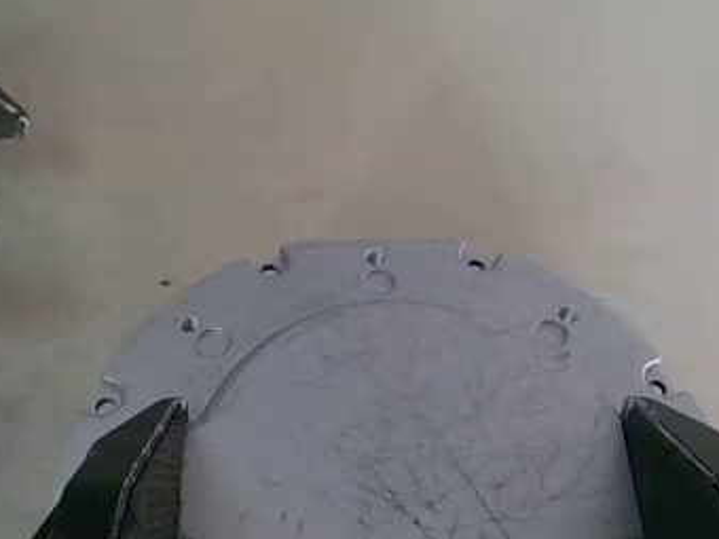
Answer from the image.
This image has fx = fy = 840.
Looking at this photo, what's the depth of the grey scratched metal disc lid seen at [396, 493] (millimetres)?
98 mm
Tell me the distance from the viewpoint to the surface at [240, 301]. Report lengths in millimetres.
118 mm
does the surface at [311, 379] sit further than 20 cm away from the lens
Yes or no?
no
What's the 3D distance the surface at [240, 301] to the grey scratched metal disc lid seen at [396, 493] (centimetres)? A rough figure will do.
4 cm
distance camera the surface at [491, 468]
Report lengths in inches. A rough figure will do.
4 in
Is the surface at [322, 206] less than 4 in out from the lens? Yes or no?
no
